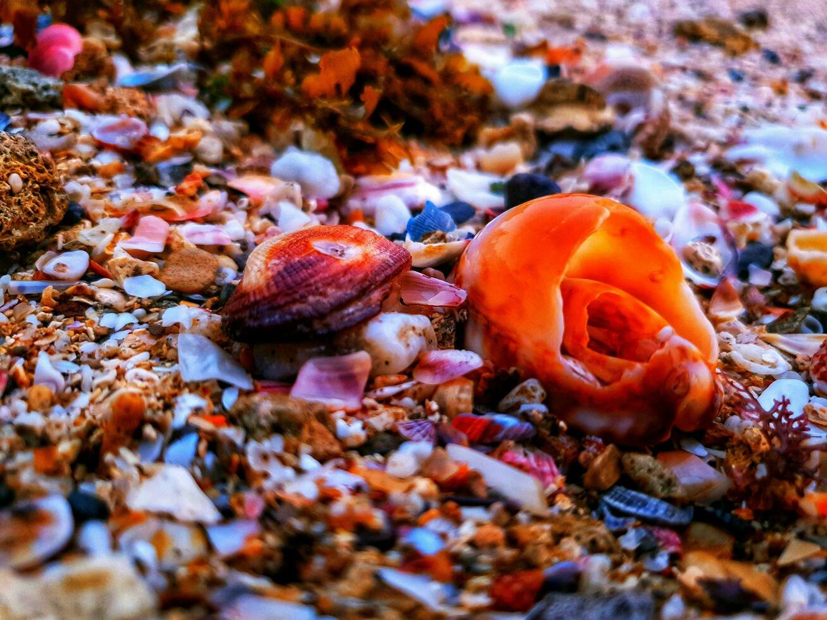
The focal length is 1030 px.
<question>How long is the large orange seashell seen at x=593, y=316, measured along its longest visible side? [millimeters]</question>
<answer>31 mm</answer>
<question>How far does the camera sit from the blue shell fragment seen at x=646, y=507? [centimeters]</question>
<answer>10 cm</answer>
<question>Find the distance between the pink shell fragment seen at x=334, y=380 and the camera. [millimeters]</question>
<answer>101 mm</answer>
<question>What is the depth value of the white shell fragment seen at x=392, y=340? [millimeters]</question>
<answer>104 mm</answer>
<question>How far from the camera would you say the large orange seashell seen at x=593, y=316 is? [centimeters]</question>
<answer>11 cm</answer>
